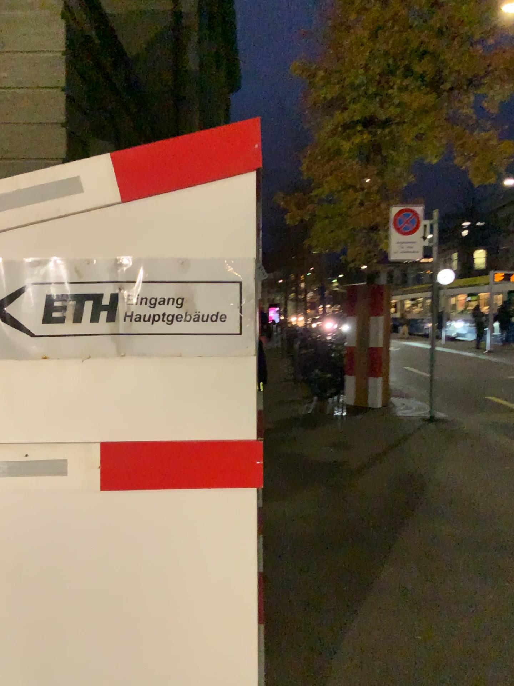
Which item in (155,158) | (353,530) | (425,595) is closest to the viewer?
(155,158)

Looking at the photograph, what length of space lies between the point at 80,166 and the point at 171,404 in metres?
0.77

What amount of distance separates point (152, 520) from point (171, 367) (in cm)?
48

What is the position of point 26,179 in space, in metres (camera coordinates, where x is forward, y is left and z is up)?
(1.68, 0.68, 0.46)

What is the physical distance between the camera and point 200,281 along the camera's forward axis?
170cm

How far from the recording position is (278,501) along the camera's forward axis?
4602mm

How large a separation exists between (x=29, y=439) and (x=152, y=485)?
0.41 metres

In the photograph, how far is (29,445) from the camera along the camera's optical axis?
1.75 m

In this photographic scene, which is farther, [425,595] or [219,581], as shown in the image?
[425,595]

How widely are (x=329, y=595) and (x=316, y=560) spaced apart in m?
0.43

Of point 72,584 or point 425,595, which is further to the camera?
point 425,595

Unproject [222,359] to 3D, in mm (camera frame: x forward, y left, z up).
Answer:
(1752, 104, -73)

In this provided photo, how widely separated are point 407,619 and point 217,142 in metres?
2.42

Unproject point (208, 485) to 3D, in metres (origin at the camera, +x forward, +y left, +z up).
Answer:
(1.73, 0.14, -0.46)

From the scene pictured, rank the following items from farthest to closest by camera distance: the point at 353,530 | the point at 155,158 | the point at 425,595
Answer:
the point at 353,530 → the point at 425,595 → the point at 155,158

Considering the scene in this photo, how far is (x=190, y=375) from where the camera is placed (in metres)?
1.75

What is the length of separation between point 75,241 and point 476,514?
3.74 m

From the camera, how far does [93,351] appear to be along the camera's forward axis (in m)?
1.73

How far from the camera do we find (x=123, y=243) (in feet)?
5.68

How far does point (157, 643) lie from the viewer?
1770 mm

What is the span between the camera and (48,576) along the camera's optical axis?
1.76m

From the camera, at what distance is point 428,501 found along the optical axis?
4.54 metres
